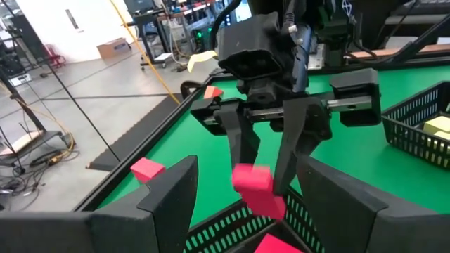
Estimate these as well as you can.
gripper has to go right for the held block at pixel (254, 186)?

yes

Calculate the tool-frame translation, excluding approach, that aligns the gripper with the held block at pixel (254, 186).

The gripper should go 0.5 inches to the right and 1.9 inches down.

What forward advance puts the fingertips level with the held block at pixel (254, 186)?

2.3 inches more.

